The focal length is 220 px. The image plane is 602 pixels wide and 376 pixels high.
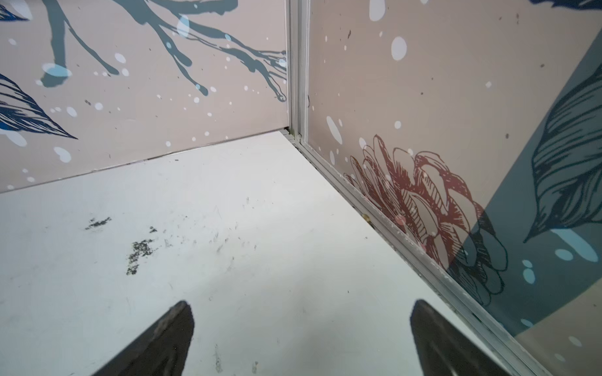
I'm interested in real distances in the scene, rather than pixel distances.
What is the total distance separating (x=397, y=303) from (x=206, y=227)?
0.251m

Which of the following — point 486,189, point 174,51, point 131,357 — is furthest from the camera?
point 174,51

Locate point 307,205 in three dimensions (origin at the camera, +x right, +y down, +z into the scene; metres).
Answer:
(0.010, 0.025, 0.340)

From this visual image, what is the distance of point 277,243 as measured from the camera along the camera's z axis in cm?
28.7

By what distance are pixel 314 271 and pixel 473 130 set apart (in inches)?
8.45

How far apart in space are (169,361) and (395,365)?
0.635 feet

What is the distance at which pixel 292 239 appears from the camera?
29.3 cm

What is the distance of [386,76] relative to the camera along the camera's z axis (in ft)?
0.945

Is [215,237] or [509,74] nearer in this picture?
[509,74]

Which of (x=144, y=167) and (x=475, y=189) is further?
(x=144, y=167)

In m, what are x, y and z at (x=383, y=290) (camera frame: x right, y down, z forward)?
(0.090, 0.104, 0.243)

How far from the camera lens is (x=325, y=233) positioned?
299 mm

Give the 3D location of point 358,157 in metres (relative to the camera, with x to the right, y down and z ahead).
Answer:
(0.104, -0.051, 0.395)

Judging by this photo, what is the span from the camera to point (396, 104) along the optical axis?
287mm

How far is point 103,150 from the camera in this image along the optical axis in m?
0.421

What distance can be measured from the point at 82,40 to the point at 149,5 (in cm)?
11.2

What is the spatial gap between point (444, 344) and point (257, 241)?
0.791 feet

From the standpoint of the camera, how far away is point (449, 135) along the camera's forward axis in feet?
0.779

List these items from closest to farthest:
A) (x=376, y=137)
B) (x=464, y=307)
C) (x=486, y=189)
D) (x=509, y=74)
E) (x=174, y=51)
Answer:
1. (x=509, y=74)
2. (x=486, y=189)
3. (x=464, y=307)
4. (x=376, y=137)
5. (x=174, y=51)

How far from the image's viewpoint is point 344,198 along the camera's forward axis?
1.158 ft

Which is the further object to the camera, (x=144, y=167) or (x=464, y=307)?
(x=144, y=167)

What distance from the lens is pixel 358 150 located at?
39.3 cm

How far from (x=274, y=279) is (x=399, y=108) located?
25.1cm
